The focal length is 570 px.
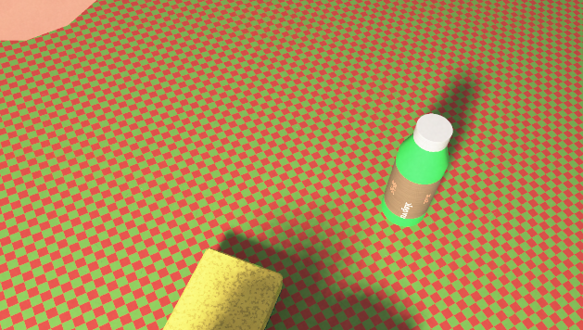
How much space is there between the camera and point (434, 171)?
47.5 centimetres

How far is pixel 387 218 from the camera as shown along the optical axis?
55.0cm

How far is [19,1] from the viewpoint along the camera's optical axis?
28.1 centimetres

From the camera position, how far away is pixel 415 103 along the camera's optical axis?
642mm

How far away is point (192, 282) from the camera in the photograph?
0.47 metres

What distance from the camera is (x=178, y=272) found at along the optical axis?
510mm

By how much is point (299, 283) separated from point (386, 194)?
11.7cm

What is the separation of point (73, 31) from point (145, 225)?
0.938ft

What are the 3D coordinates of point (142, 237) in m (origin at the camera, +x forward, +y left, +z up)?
(0.528, 0.136, -0.067)

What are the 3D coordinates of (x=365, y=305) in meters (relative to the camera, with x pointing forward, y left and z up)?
(0.498, -0.066, -0.124)

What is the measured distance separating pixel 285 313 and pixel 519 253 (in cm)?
23.3

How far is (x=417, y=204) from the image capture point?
1.685 feet

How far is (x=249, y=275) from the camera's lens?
476 mm

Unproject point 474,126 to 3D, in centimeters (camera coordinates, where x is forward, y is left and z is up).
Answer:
(62.6, -20.4, 4.3)

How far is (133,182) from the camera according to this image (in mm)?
563
